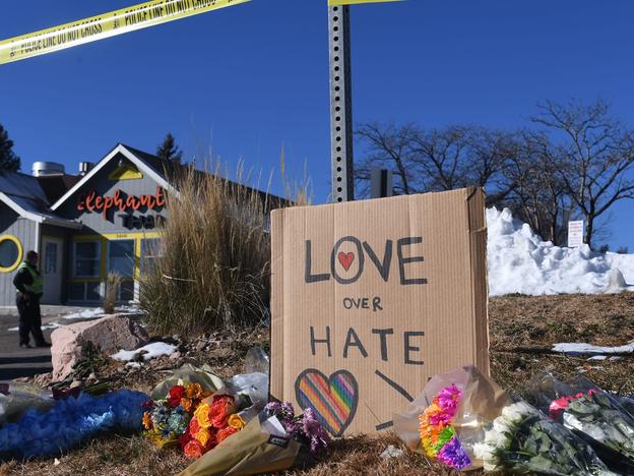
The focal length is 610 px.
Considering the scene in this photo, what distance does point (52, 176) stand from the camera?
28828mm

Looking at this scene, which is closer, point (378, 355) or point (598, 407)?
point (598, 407)

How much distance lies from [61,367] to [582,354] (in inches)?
188

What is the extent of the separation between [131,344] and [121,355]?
11.3 inches

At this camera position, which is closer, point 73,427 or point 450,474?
point 450,474

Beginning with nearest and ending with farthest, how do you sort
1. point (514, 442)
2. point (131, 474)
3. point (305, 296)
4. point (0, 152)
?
point (514, 442) → point (131, 474) → point (305, 296) → point (0, 152)

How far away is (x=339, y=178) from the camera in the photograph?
3.32 metres

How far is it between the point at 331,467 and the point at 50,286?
1959cm

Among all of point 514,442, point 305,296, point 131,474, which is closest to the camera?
point 514,442

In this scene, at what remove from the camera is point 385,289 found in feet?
9.89

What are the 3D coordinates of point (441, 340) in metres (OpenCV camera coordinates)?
(0.58, 0.48, 2.82)

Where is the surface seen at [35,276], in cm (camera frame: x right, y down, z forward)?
(-450, 61, 973)

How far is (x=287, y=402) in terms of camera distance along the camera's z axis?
319 cm

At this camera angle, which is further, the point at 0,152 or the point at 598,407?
the point at 0,152

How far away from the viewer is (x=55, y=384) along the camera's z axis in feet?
16.5

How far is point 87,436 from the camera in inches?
131

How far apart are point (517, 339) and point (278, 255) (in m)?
3.12

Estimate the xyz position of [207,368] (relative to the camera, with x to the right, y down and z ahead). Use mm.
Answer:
(-739, 883, 4112)

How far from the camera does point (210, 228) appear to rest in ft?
22.1

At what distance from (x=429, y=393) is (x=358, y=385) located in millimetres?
493

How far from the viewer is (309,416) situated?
291 cm

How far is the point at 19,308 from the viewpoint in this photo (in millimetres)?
9375

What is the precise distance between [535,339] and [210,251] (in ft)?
11.3
